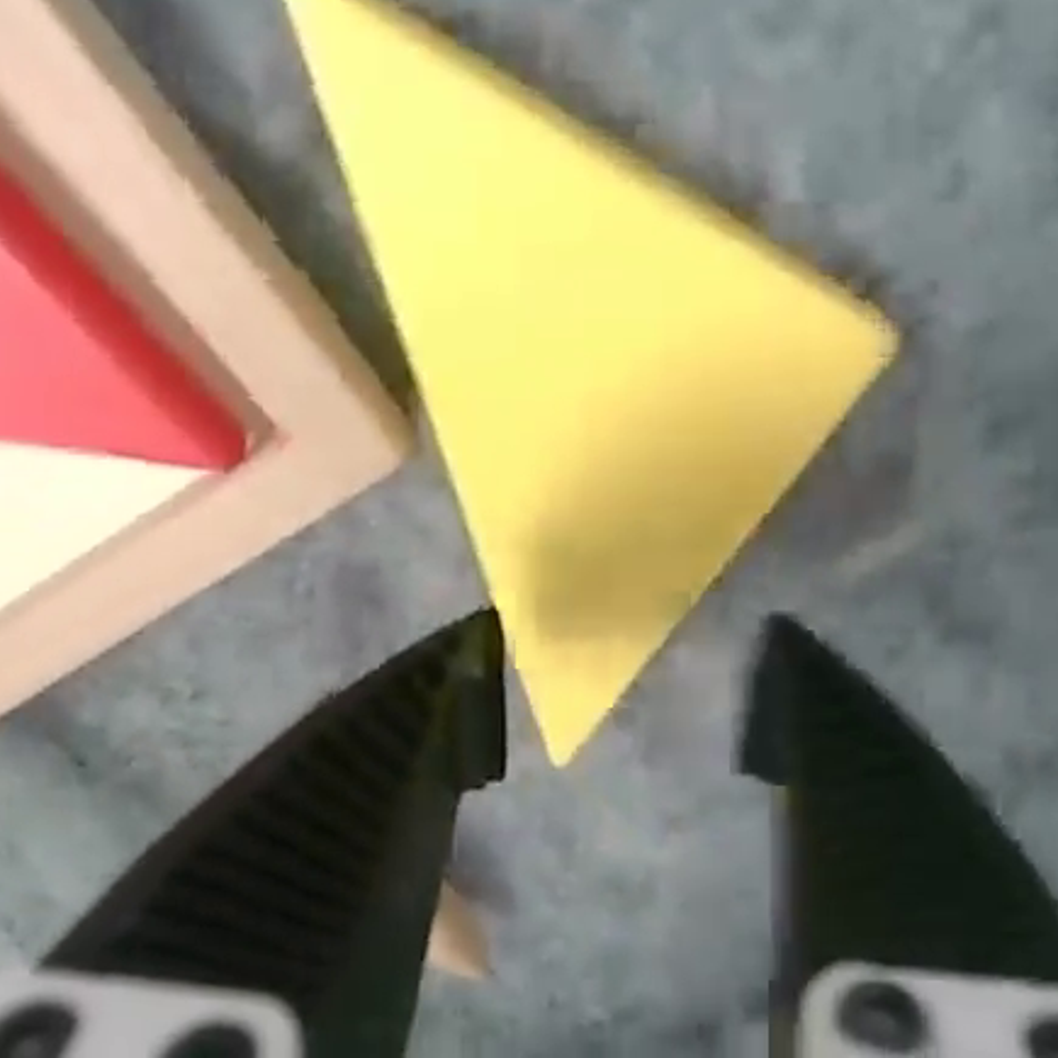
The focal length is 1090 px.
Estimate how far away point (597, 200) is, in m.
0.11
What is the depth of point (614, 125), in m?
0.11
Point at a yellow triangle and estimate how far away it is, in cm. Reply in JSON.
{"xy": [575, 356], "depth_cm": 11.5}
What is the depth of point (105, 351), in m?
0.11
